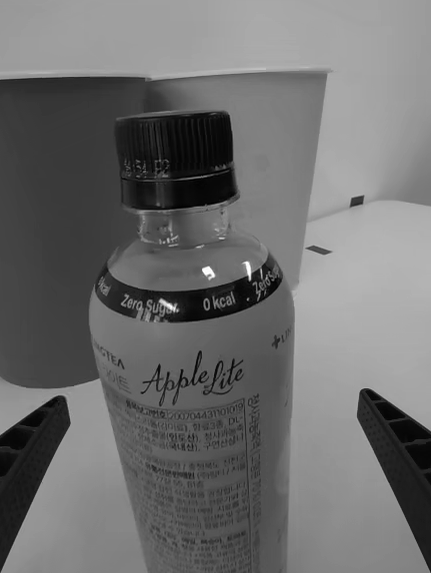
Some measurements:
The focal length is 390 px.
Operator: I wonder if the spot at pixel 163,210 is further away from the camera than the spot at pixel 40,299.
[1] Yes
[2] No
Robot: [2] No
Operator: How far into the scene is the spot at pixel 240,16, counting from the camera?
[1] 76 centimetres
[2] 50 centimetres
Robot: [2] 50 centimetres
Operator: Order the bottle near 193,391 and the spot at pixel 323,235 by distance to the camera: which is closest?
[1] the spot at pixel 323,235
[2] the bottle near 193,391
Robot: [2] the bottle near 193,391
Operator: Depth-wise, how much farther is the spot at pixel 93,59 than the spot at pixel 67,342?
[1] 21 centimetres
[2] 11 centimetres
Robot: [2] 11 centimetres
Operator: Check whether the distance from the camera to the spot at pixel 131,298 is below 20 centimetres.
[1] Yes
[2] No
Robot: [1] Yes
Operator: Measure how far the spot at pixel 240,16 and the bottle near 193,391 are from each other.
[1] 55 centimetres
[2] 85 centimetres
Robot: [1] 55 centimetres
